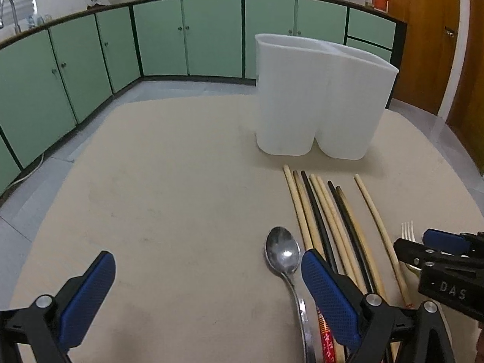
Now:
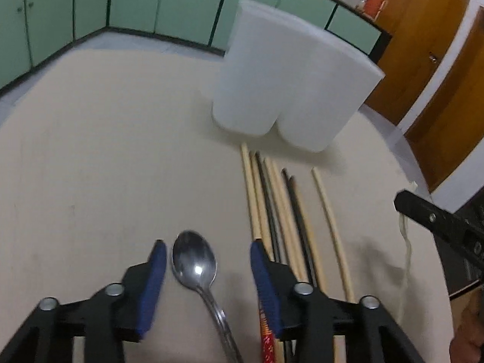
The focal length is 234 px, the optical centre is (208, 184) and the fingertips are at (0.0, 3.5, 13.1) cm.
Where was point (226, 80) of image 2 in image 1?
[262, 110]
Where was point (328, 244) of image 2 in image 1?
[379, 245]
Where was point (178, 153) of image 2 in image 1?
[231, 181]
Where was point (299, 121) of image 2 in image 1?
[335, 134]
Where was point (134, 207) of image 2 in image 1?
[199, 230]
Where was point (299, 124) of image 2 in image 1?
[335, 137]
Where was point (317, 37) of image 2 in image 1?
[330, 52]
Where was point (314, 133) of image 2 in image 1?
[351, 143]
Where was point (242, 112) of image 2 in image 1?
[284, 137]
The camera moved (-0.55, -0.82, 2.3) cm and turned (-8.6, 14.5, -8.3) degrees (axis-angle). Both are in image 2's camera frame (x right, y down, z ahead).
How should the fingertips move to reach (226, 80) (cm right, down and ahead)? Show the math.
In image 1: (262, 110)
Lens distortion: too large to triangulate
Depth by eye: about 20.0 cm
Right of the camera: about 1.7 cm
Down from the camera: about -9.6 cm
From the fingertips = (right, down, depth) - fingertips = (1.7, -9.6, 20.0) - (0.0, 3.5, 13.1) = (1.7, -13.1, 6.9) cm
Would closing now pinch that exact spot? no
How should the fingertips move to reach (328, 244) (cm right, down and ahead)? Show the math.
In image 1: (379, 245)
Lens distortion: too large to triangulate
Depth by eye: about 18.3 cm
Right of the camera: about 10.7 cm
Down from the camera: about 5.4 cm
From the fingertips = (right, down, depth) - fingertips = (10.7, 5.4, 18.3) - (0.0, 3.5, 13.1) = (10.7, 1.9, 5.2) cm
Would closing now pinch that exact spot? no
